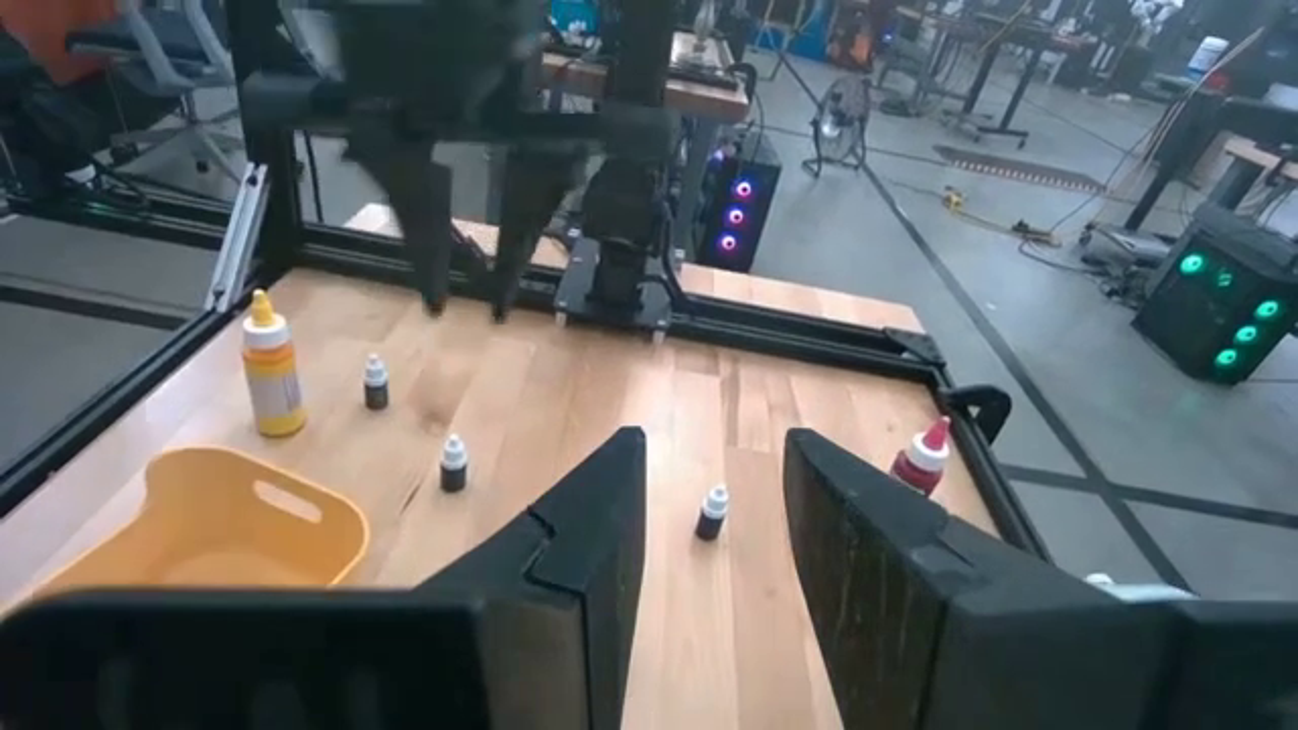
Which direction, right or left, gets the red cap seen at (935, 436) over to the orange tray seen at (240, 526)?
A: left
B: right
A
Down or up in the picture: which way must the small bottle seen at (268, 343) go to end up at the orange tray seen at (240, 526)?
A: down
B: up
A
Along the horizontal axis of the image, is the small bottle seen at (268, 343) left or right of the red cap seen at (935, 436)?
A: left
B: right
A
